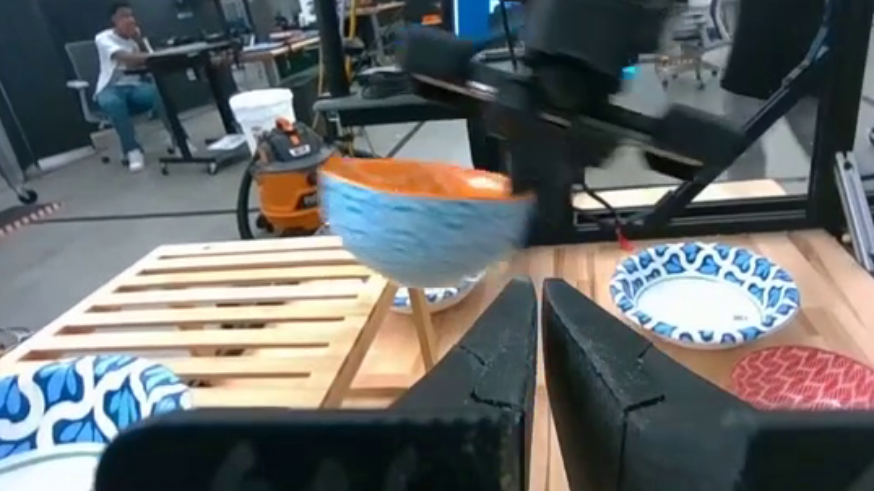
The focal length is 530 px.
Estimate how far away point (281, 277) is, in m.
0.411
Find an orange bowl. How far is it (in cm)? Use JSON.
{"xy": [413, 223], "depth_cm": 24.8}
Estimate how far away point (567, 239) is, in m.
0.764
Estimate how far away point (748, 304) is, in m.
0.563
